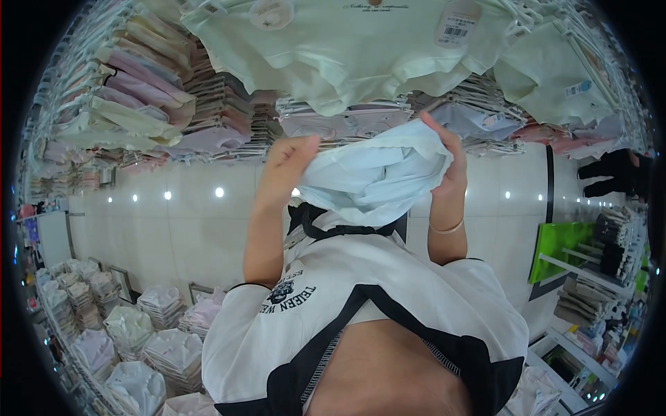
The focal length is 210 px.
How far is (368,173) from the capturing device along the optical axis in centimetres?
23.5

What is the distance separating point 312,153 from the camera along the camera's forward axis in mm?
195

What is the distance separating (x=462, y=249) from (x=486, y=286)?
3.62 inches

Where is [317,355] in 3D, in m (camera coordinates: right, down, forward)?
(-0.020, 0.124, 0.153)

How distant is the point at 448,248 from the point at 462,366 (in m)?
0.205

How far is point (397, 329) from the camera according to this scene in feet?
0.602

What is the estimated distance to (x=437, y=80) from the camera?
0.207 meters

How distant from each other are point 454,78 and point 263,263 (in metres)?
0.373

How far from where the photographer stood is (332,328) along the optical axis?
177 millimetres

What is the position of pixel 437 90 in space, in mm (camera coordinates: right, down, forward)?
(129, -162, 230)

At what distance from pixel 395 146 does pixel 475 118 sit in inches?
16.90

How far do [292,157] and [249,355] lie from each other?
200 mm

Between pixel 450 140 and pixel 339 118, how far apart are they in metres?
0.304

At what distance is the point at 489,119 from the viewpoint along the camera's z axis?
437 millimetres

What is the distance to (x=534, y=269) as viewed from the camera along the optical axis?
135.6 centimetres

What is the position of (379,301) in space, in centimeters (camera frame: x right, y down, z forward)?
(3.9, 8.9, 19.8)

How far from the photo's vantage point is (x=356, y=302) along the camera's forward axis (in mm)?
200

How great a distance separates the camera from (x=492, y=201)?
49.63 inches
